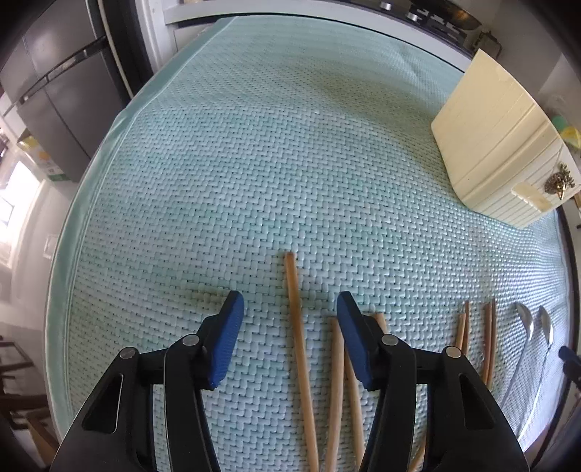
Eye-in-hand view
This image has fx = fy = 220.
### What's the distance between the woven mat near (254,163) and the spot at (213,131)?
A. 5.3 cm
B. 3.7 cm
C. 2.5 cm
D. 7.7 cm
A

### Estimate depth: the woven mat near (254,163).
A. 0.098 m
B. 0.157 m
B

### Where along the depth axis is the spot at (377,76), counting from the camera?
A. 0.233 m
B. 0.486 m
A

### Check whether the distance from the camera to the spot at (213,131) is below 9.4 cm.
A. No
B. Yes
A

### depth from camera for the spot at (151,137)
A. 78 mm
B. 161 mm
B

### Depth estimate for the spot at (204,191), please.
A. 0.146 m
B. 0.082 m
A

